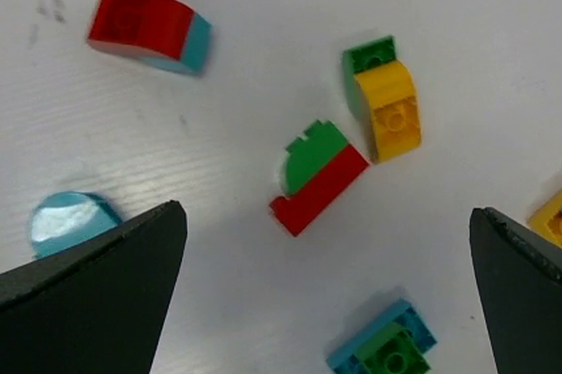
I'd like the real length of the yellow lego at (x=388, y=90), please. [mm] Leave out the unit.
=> 58
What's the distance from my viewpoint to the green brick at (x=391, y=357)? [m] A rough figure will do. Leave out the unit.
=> 0.30
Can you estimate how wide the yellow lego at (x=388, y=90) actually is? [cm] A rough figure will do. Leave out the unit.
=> 3
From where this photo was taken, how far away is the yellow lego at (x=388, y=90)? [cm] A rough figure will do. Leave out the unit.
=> 31
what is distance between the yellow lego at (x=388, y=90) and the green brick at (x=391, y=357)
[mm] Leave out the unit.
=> 159
